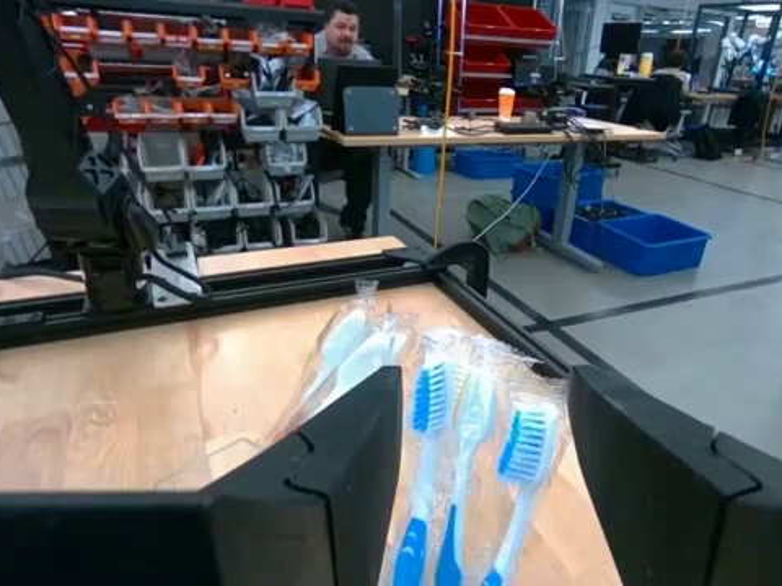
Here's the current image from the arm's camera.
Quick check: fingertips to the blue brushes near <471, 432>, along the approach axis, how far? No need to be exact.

~7 centimeters

